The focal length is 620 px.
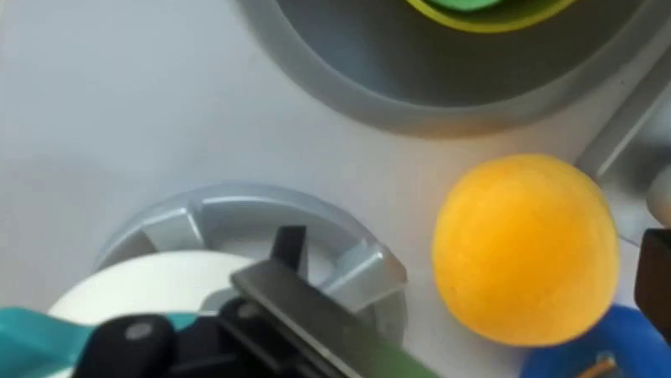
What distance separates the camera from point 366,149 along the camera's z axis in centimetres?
22.8

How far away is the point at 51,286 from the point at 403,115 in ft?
0.503

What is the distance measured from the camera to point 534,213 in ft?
0.611

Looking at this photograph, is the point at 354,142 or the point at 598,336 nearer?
the point at 354,142

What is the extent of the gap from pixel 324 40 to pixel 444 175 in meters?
0.069

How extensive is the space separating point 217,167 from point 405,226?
0.077 meters

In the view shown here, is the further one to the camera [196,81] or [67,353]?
[196,81]

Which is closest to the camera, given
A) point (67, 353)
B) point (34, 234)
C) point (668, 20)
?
point (67, 353)

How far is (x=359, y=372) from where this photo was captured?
8.7 centimetres

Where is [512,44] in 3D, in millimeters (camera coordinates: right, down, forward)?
(62, -50, 211)

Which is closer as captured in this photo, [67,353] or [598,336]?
[67,353]

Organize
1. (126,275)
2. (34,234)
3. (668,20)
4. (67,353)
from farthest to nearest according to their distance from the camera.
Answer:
(34,234), (668,20), (126,275), (67,353)

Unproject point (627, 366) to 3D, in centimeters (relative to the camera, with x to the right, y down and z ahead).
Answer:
(10.9, 6.6, 23.1)

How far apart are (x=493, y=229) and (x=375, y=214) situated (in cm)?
6.2

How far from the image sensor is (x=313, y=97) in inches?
8.53

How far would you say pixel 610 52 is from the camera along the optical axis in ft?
0.701

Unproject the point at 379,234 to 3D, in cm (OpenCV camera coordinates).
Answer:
(1.8, 1.8, 24.6)

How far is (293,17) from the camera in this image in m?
0.203

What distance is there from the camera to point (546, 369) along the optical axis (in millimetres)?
255

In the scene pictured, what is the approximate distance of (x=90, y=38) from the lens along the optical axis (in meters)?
0.203

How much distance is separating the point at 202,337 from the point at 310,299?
0.021m

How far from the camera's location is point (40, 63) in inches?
8.12

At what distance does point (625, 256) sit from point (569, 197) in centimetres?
8.7
